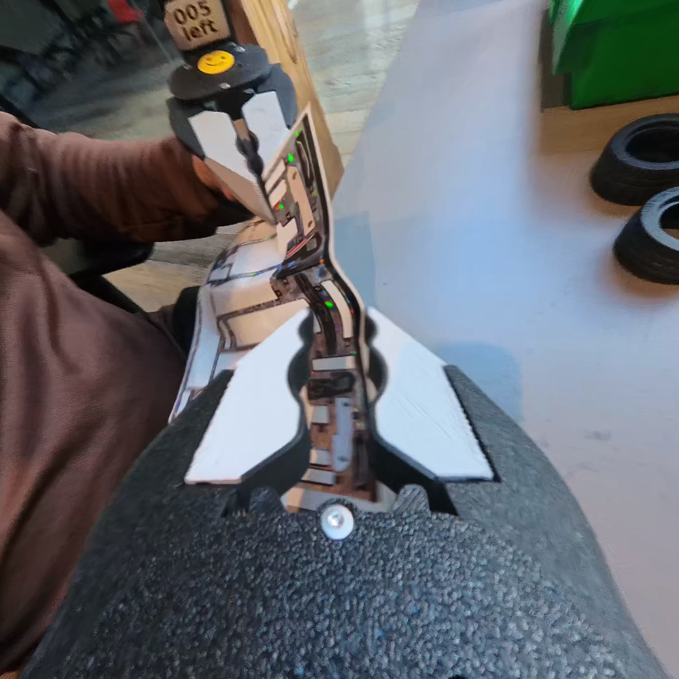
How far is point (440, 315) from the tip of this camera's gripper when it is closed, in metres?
0.064

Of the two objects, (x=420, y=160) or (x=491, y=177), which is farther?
(x=420, y=160)

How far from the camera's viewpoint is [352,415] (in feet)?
0.431

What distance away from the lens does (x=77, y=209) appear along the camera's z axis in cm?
30.5

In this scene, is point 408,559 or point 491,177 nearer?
point 408,559

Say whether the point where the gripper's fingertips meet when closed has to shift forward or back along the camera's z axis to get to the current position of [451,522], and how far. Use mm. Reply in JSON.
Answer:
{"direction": "back", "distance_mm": 101}

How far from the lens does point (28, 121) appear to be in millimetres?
2981

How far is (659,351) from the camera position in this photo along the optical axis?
13.1 centimetres

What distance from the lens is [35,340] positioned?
223 millimetres

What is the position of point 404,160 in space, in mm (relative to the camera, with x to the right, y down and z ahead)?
(53, -146, 232)

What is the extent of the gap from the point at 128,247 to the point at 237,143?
0.262 meters

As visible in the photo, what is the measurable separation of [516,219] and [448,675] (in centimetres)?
21.1

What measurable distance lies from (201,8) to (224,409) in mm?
269

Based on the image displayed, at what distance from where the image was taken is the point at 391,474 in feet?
0.234

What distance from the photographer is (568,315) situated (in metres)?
0.149

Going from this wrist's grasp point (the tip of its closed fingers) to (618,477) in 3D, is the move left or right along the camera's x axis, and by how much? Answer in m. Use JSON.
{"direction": "right", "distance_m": 0.117}

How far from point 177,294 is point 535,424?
1486mm

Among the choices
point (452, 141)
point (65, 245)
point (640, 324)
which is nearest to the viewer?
point (640, 324)

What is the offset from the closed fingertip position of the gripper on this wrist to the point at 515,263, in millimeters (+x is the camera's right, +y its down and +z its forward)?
(105, -31, 17)

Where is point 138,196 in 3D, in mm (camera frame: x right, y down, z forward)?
(-214, -152, 303)

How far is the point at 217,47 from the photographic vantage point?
0.698ft

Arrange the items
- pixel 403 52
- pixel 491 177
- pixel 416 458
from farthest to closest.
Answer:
pixel 403 52 → pixel 491 177 → pixel 416 458

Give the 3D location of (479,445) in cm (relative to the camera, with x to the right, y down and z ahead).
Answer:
(3.4, 2.6, 7.0)

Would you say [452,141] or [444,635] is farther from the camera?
[452,141]

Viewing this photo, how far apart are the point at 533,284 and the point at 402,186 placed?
0.401 feet

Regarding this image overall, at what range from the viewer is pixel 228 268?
208 mm

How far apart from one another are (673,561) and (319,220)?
19.7 centimetres
